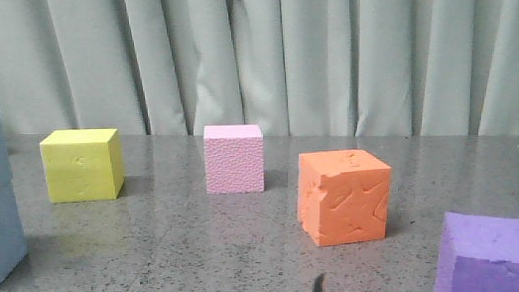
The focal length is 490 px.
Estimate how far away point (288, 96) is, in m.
0.741
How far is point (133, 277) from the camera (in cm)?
34.9
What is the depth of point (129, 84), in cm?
73.4
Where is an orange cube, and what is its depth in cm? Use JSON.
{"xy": [345, 197], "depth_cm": 38.2}
